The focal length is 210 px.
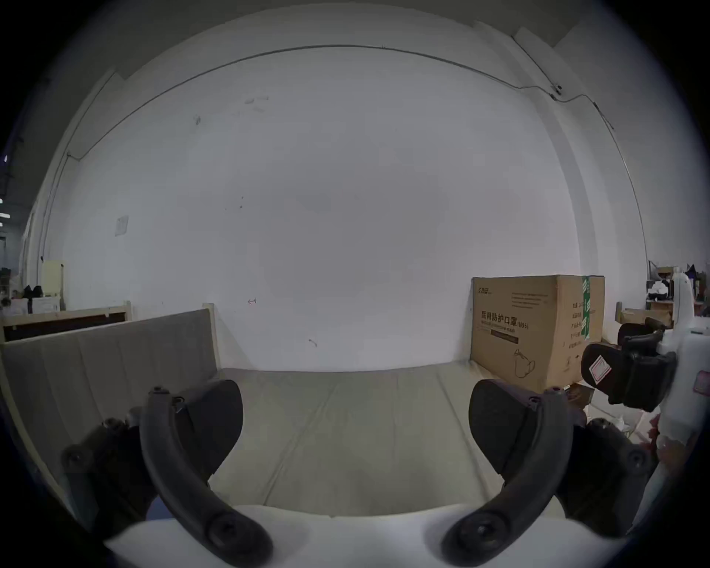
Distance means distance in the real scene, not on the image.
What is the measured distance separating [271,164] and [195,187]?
544 millimetres

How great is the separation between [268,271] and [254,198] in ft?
1.428

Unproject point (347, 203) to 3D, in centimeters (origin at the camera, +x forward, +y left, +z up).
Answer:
(107.8, 4.3, 44.1)

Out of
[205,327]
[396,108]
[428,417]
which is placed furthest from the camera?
[396,108]

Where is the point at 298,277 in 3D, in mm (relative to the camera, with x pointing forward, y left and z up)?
(1069, 296, 37)

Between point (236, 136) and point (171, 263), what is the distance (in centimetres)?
93.5

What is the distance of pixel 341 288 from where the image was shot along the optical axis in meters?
1.082

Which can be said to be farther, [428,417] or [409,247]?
[409,247]

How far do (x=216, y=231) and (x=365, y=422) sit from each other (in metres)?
1.217

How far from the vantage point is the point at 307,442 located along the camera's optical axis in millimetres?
495

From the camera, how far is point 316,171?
1.066 meters

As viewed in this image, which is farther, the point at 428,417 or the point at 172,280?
the point at 172,280

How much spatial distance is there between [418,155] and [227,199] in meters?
1.181

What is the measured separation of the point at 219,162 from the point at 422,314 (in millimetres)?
1572

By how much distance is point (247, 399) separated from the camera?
710 millimetres

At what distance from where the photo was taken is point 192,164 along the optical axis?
39.15 inches

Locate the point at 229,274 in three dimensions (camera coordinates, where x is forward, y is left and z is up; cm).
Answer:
(103.9, 70.5, 5.6)

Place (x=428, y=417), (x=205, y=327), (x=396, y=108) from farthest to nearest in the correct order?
(x=396, y=108) → (x=205, y=327) → (x=428, y=417)

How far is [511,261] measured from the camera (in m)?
1.138

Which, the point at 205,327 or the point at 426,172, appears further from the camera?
the point at 426,172

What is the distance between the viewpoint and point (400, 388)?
0.850m

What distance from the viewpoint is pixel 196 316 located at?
859mm

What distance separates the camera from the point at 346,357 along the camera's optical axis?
108.4cm
